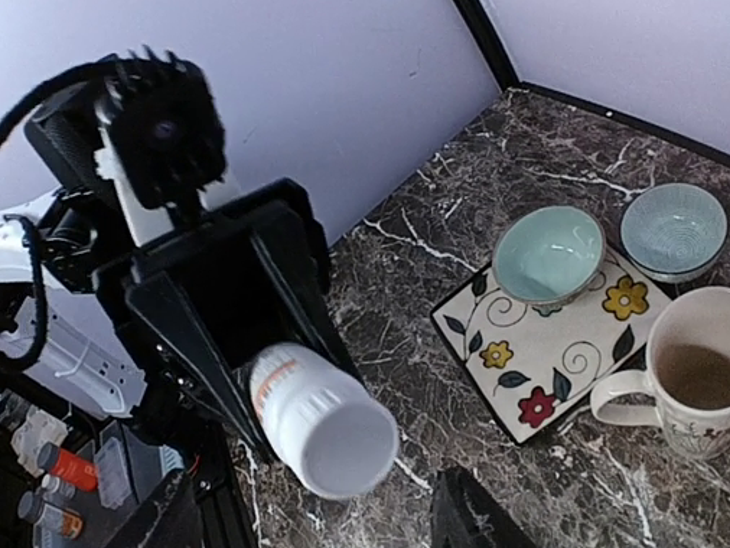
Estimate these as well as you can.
**If one person said the cream mug at column 719, row 319 is left of the flowered tile at column 533, row 359 and another said the flowered tile at column 533, row 359 is left of the cream mug at column 719, row 319, which claim would be right, the second claim or the first claim?**
the second claim

**Along the camera's left-right direction, which way would the flowered tile at column 533, row 359 have to move to get closer to the cream mug at column 719, row 319: left or right?**
right

